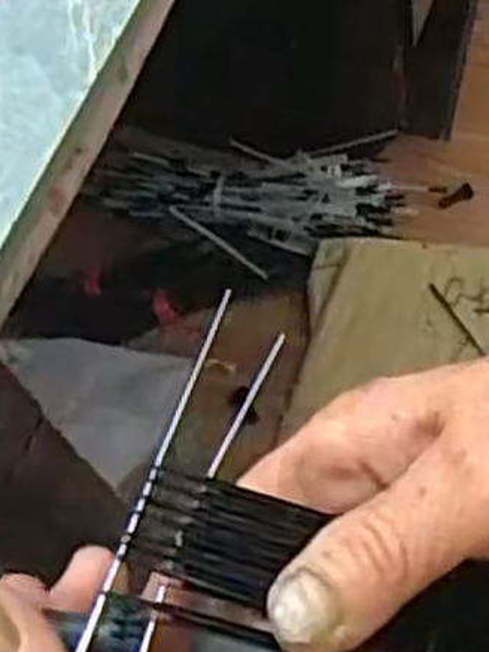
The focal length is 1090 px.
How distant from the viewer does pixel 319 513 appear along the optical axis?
25.7 centimetres

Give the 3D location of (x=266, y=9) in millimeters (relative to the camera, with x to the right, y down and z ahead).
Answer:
(20, -300, 1016)

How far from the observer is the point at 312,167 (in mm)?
1206

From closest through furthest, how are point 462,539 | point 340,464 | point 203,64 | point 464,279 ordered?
point 462,539 → point 340,464 → point 203,64 → point 464,279

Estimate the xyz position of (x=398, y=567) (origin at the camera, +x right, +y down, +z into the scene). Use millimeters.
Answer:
(33, 52, 236)

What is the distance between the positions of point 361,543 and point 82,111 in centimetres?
20.6

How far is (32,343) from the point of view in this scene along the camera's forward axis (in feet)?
3.562

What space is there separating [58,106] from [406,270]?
2.798 feet

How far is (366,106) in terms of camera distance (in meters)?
1.125

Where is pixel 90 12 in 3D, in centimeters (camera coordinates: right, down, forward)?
(-5.7, -11.5, 39.8)

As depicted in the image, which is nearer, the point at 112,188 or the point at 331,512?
the point at 331,512

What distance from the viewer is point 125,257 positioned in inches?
50.10

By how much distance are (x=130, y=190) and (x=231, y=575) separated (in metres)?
1.066

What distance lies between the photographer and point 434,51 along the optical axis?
1.086 m

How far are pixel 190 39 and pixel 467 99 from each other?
41.8 centimetres

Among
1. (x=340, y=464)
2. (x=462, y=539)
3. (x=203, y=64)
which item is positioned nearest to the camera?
(x=462, y=539)

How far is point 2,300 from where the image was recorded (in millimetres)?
363

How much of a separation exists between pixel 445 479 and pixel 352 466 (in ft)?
0.091

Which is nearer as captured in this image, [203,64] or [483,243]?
[203,64]

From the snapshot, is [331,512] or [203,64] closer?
[331,512]

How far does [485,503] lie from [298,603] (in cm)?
4.6

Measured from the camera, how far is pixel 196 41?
105.2 centimetres

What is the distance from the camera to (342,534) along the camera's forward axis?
24.5 cm
